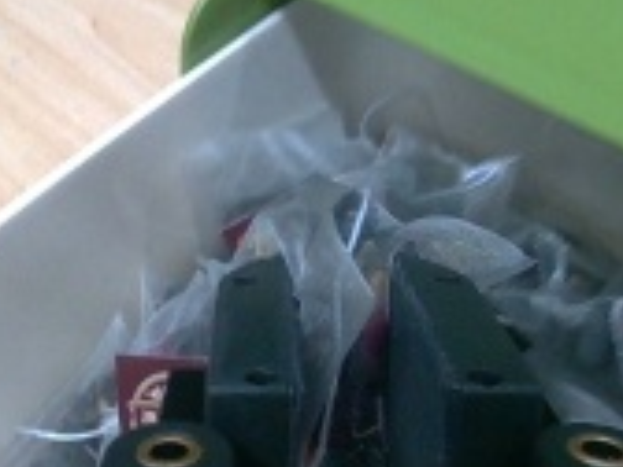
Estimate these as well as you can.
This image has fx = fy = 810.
Q: Camera distance of the white box seen at x=9, y=302? Give it in centimeters. It may not be in the frame, in which case answer "N/A".
A: 13.9 centimetres
